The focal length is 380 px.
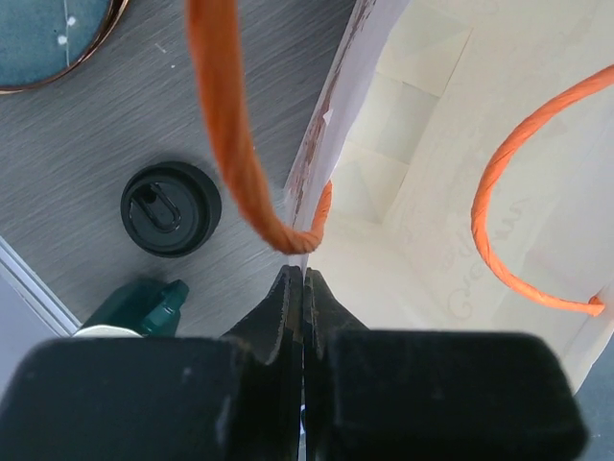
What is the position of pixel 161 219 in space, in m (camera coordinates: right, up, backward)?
(-0.134, 0.012, -0.345)

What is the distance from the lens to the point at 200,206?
1.121 feet

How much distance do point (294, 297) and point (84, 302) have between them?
38.4cm

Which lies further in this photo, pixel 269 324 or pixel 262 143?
pixel 262 143

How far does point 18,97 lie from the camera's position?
1.111 feet

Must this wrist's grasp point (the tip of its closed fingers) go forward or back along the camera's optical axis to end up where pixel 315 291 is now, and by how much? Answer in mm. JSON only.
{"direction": "back", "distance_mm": 31}

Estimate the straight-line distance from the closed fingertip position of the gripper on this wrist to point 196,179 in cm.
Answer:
23.6

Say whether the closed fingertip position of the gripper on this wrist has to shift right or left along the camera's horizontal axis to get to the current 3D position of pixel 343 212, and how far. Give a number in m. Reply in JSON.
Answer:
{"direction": "right", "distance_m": 0.041}

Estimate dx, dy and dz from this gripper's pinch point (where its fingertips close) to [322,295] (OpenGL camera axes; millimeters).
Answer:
(8, -1, 35)

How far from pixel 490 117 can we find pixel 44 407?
422 millimetres

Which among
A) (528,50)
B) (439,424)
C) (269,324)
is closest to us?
(439,424)

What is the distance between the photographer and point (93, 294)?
1.334 feet

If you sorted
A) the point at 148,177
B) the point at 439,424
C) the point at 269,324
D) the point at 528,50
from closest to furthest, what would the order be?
the point at 439,424 < the point at 269,324 < the point at 148,177 < the point at 528,50

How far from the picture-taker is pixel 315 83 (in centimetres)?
35.4

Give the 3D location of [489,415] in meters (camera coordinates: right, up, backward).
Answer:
(0.015, -0.015, -0.030)

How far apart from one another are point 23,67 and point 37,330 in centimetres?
27.6

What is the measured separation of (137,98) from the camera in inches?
13.65

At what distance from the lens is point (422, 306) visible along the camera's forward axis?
437 millimetres

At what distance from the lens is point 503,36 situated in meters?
0.352

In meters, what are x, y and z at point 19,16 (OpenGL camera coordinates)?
(-0.235, 0.176, -0.305)

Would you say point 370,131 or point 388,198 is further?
point 388,198

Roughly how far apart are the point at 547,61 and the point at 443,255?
0.216m

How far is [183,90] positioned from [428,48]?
0.761 ft

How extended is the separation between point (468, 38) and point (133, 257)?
397mm

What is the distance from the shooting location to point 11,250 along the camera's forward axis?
384mm

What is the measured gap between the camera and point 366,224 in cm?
40.4

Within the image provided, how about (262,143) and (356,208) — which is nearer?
(262,143)
